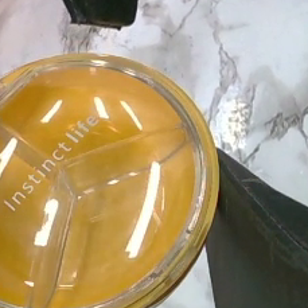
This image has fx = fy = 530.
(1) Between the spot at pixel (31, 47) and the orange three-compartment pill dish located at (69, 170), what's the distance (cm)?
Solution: 32.8 centimeters.
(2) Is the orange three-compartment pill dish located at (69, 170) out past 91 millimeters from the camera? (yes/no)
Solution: Yes.
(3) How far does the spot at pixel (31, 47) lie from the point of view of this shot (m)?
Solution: 0.434 meters.
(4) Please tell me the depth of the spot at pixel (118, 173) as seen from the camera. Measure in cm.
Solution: 13.1 centimeters.
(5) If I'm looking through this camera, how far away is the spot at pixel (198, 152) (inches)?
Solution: 5.0 inches.
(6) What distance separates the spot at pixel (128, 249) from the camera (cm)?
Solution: 12.1 centimeters.
